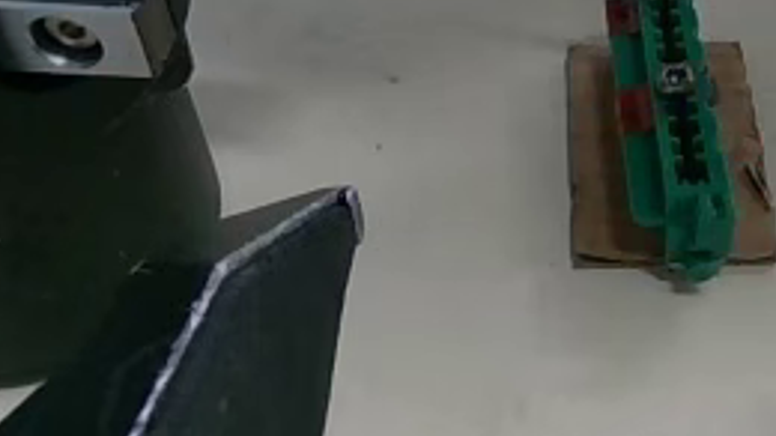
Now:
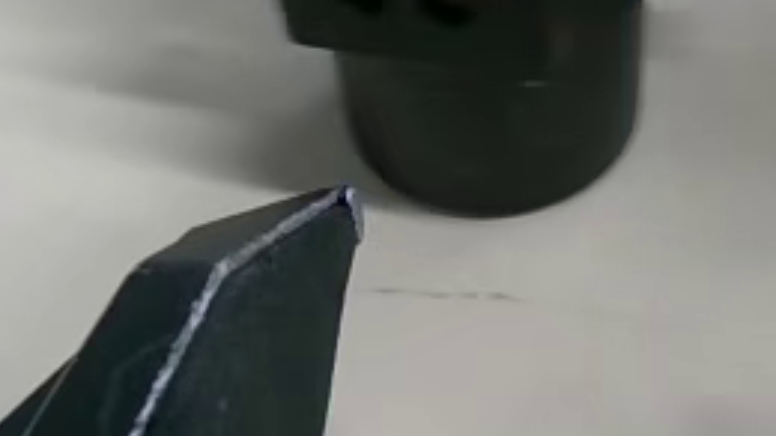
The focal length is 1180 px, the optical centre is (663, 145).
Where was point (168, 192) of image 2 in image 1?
out of view
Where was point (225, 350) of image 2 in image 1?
on the gripper
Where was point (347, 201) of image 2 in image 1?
on the gripper
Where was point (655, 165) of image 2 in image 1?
hidden
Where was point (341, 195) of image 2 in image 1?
on the gripper
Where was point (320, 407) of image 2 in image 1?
on the gripper
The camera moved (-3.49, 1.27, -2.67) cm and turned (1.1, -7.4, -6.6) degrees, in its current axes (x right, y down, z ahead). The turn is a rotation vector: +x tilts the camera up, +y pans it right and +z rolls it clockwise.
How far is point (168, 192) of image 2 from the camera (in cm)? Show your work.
Match in image 1: out of view, so can't triangulate
Depth by eye ≈ 17.6 cm
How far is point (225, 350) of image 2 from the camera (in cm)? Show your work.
Match in image 1: it moves with the camera, so can't triangulate
Depth by eye ≈ 7.3 cm
